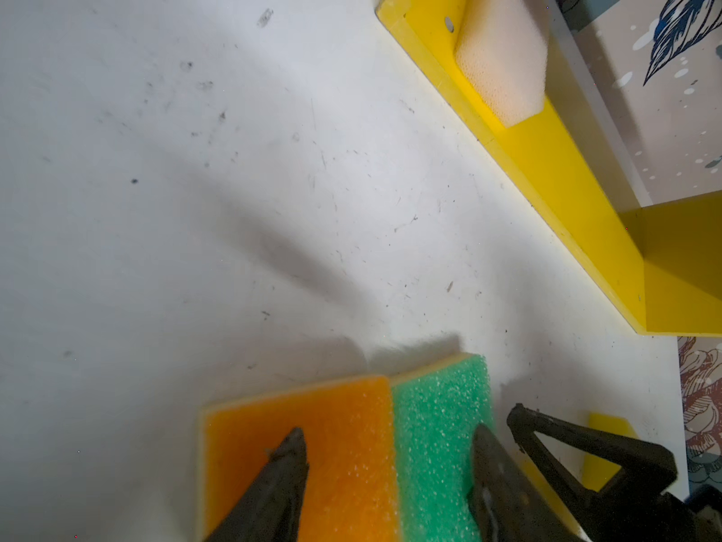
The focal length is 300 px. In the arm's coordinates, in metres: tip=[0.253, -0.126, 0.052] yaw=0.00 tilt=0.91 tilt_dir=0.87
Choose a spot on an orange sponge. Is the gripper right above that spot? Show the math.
Orange sponge: pixel (340, 446)
Spot straight below the gripper: (339, 421)
Gap right in the image ~ 0.001 m
Gap up in the image ~ -0.008 m
Image right, in the arm's axes = (cos(yaw), sin(yaw)) = (cos(0.00), sin(0.00)) = (1.000, 0.000)
Image up, in the arm's axes = (-sin(yaw), cos(yaw)) = (0.000, 1.000)
Move = gap right * image right + gap up * image up = 0.001 * (1.000, 0.000) + (-0.008) * (0.000, 1.000) = (0.001, -0.008) m
Goal = tip + move = (0.253, -0.126) + (0.001, -0.008) = (0.254, -0.134) m
Distance to move = sqrt(0.001**2 + (-0.008)**2) = 0.008 m
Lined up (within 0.02 m)? 0.008 < 0.02, so yes
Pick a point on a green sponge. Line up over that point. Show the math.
Green sponge: pixel (439, 422)
Spot straight below the gripper: (339, 421)
Gap right in the image ~ 0.057 m
Gap up in the image ~ -0.011 m
Image right, in the arm's axes = (cos(yaw), sin(yaw)) = (cos(0.00), sin(0.00)) = (1.000, 0.000)
Image up, in the arm's axes = (-sin(yaw), cos(yaw)) = (0.000, 1.000)
Move = gap right * image right + gap up * image up = 0.057 * (1.000, 0.000) + (-0.011) * (0.000, 1.000) = (0.057, -0.011) m
Goal = tip + move = (0.253, -0.126) + (0.057, -0.011) = (0.310, -0.137) m
Distance to move = sqrt(0.057**2 + (-0.011)**2) = 0.058 m
Already lined up (within 0.02 m)? 0.058 >= 0.02, so no
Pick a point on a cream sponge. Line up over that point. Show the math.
Cream sponge: pixel (500, 61)
Spot straight below the gripper: (339, 421)
Gap right in the image ~ 0.110 m
Gap up in the image ~ 0.196 m
Image right, in the arm's axes = (cos(yaw), sin(yaw)) = (cos(0.00), sin(0.00)) = (1.000, 0.000)
Image up, in the arm's axes = (-sin(yaw), cos(yaw)) = (0.000, 1.000)
Move = gap right * image right + gap up * image up = 0.110 * (1.000, 0.000) + 0.196 * (0.000, 1.000) = (0.110, 0.196) m
Goal = tip + move = (0.253, -0.126) + (0.110, 0.196) = (0.363, 0.070) m
Distance to move = sqrt(0.110**2 + 0.196**2) = 0.225 m
Already lined up (within 0.02 m)? 0.225 >= 0.02, so no
